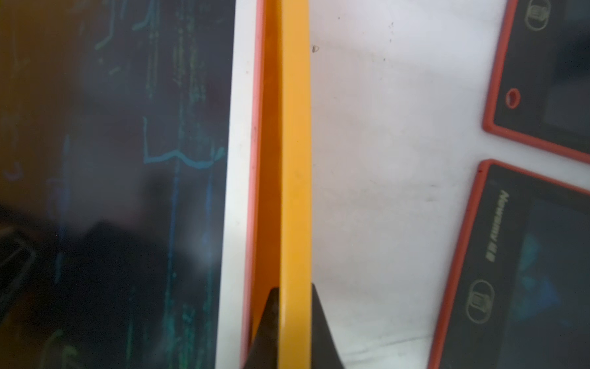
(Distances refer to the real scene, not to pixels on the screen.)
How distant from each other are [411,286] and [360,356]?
44 millimetres

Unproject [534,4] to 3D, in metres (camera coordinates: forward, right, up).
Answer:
(0.135, 0.142, 0.100)

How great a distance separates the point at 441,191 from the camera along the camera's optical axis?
0.127 metres

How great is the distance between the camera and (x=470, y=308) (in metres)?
0.122

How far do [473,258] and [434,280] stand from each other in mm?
23

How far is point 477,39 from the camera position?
133mm

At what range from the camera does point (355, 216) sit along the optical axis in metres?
0.126

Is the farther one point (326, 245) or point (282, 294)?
point (326, 245)

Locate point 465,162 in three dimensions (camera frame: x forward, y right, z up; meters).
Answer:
(0.129, 0.096, 0.012)

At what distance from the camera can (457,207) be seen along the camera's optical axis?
0.127m

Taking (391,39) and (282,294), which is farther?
(391,39)

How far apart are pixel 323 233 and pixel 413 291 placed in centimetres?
5.6

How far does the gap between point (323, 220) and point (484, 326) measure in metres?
0.098

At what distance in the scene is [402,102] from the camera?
0.130m

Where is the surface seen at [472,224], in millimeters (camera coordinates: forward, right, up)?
(125, 96, -20)

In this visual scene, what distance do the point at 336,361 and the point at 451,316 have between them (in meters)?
0.094

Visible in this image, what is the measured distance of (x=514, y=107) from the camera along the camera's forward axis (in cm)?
12.8

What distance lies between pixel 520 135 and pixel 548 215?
0.043 metres

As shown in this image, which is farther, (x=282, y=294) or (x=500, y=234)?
(x=500, y=234)

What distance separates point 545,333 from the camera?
122mm

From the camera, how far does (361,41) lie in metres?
0.132
